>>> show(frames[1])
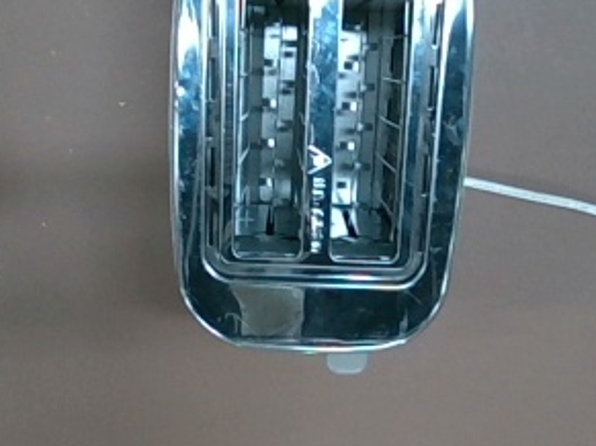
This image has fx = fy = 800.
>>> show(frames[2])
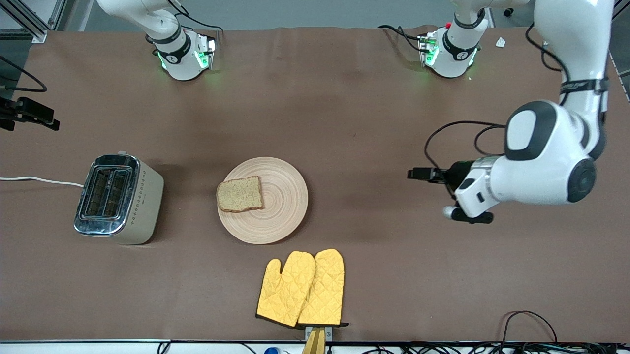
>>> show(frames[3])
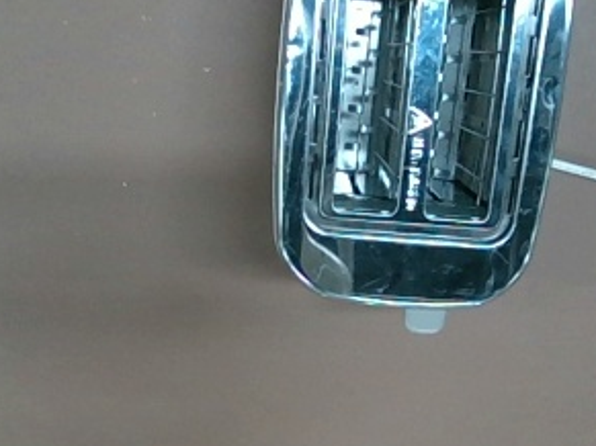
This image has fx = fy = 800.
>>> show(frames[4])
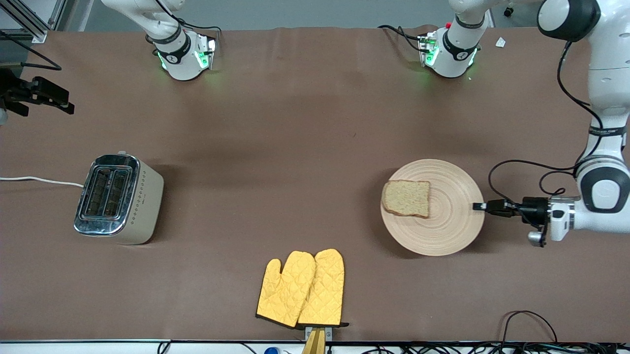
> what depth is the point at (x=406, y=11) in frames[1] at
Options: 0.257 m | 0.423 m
0.423 m
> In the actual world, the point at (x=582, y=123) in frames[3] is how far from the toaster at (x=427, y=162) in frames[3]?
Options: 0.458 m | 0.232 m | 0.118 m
0.232 m
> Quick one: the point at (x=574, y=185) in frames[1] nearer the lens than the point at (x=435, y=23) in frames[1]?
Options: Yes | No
No
